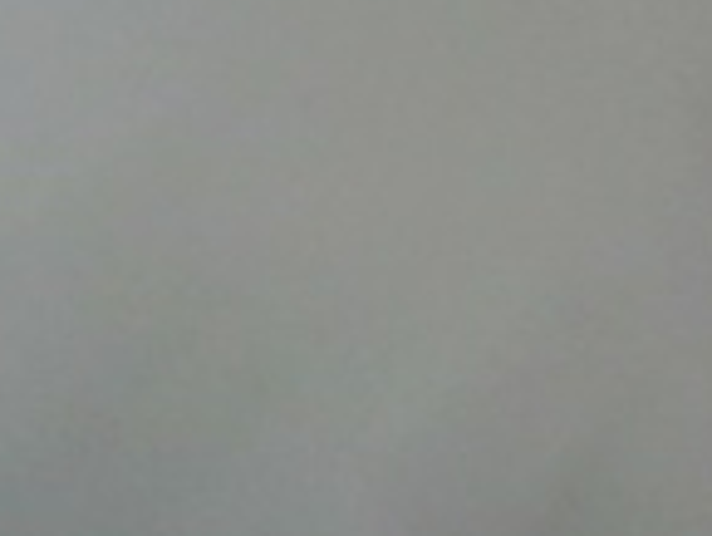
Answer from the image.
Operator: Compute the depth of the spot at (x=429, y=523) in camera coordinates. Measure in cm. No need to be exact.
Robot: About 15 cm.
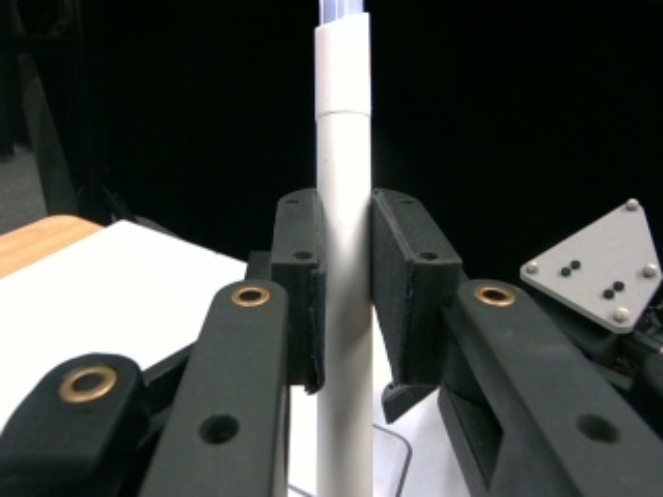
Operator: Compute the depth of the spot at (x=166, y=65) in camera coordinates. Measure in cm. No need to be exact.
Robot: About 107 cm.
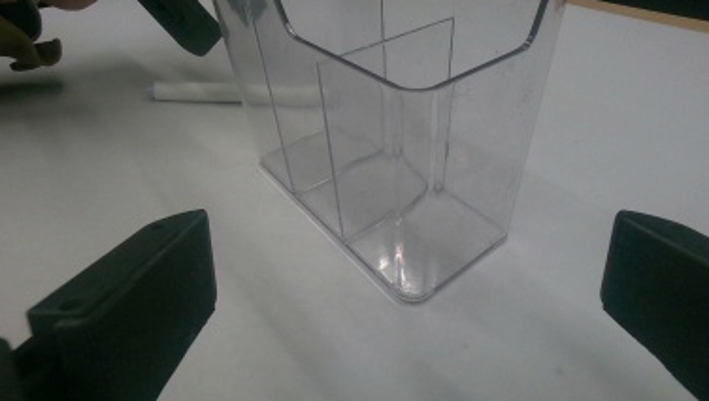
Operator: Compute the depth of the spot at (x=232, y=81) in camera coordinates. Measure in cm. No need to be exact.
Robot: About 31 cm.
